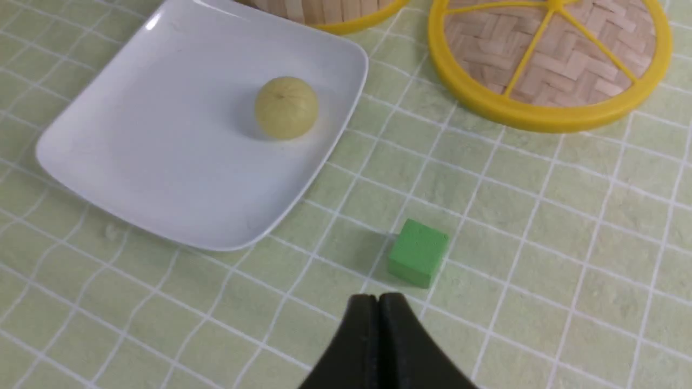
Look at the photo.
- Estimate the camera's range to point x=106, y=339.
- 362 millimeters
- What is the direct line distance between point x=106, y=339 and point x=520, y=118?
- 372 millimeters
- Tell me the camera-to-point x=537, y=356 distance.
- 339 millimeters
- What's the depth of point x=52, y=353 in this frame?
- 359 millimeters
